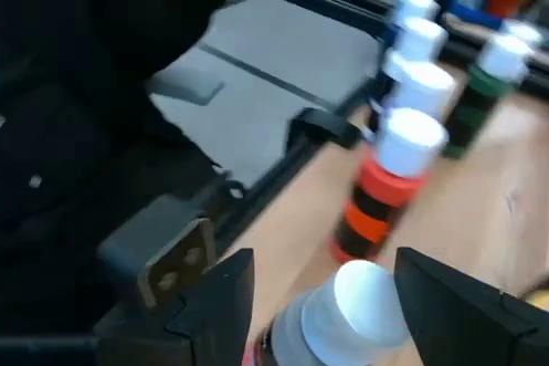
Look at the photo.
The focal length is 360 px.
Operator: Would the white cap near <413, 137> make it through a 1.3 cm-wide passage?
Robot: no
